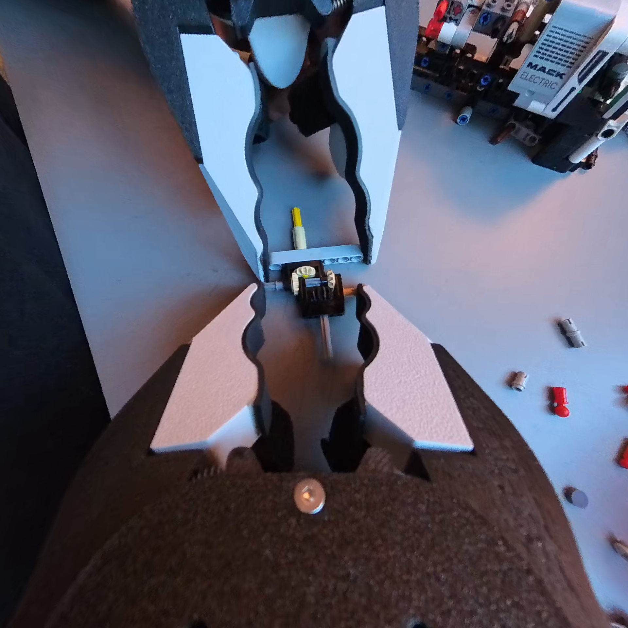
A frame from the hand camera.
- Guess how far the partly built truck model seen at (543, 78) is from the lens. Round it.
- 14 centimeters
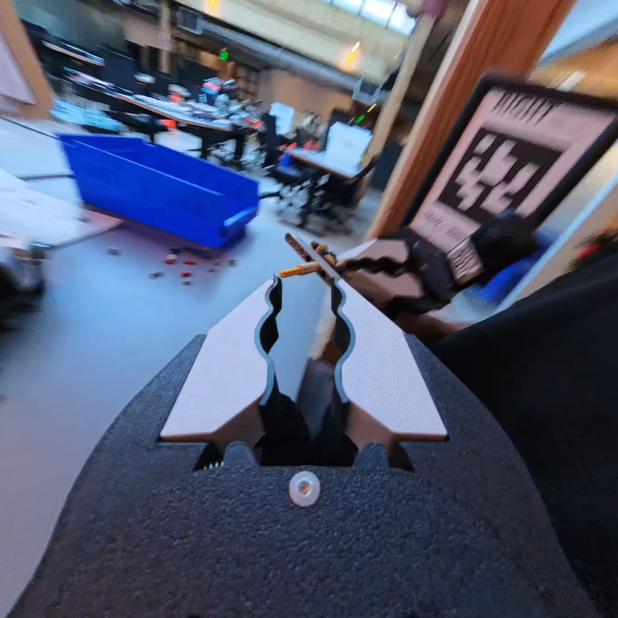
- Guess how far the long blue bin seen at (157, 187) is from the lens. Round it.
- 43 centimeters
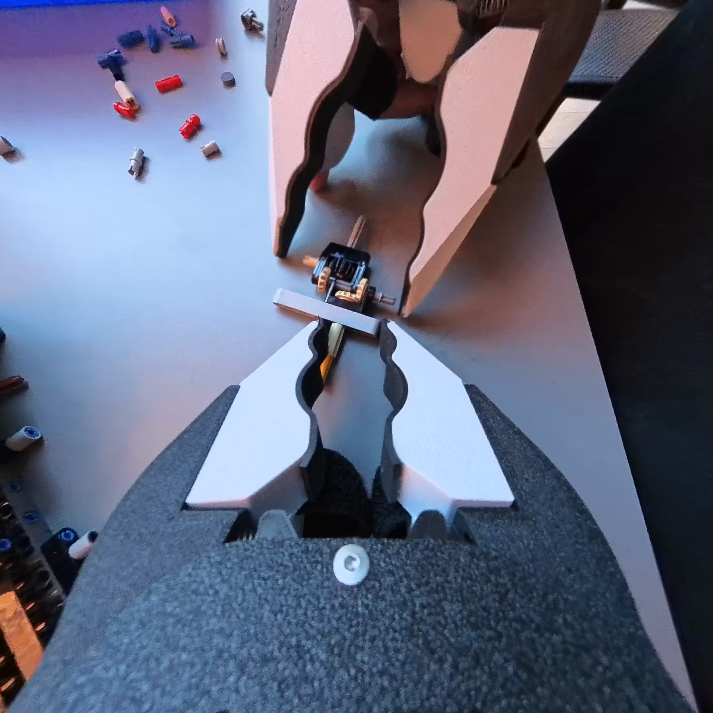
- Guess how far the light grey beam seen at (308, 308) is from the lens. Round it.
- 15 centimeters
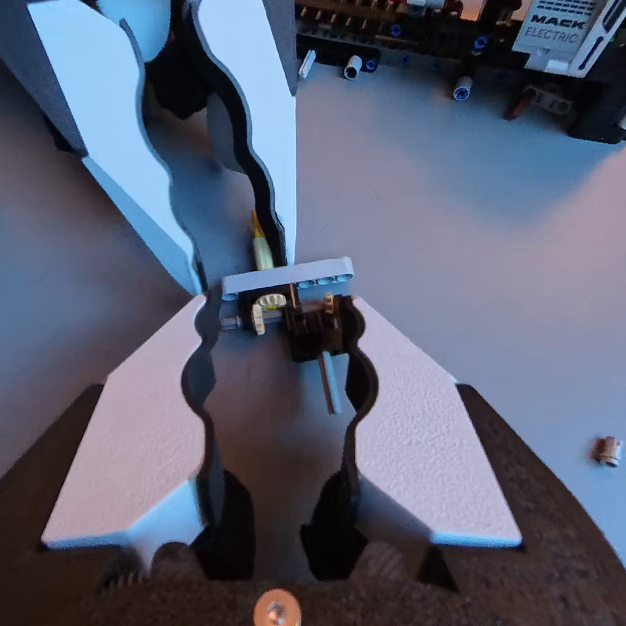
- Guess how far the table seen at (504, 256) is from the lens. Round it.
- 18 centimeters
